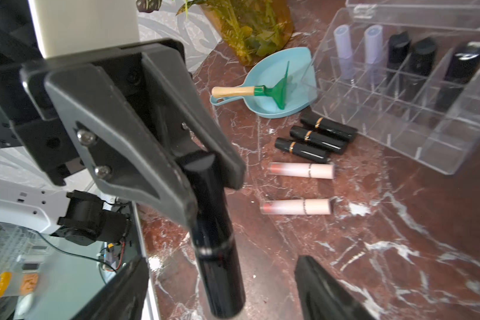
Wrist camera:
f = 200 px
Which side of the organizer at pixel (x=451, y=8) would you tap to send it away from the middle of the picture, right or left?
left
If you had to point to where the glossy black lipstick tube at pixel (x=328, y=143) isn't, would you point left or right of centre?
left
